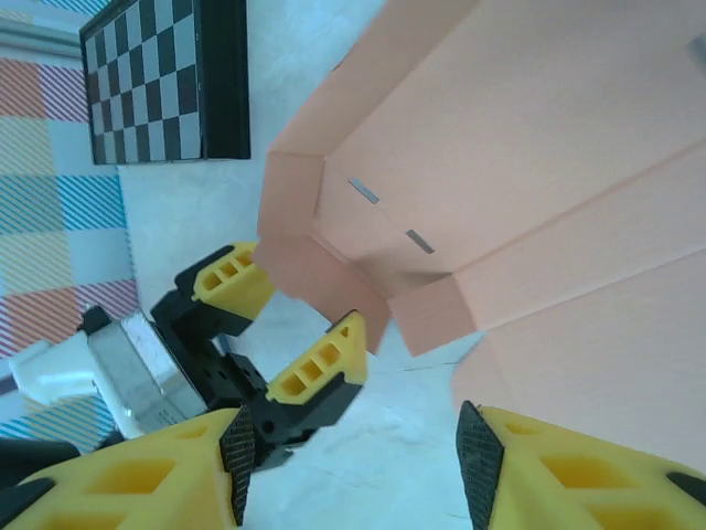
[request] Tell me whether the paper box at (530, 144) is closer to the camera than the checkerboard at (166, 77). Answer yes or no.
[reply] yes
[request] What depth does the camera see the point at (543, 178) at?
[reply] 21.5 cm
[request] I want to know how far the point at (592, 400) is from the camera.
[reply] 21.2 cm
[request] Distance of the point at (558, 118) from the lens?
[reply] 20.6 cm
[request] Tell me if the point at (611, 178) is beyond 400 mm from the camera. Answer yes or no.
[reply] no
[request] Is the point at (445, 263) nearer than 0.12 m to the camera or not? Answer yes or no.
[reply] no
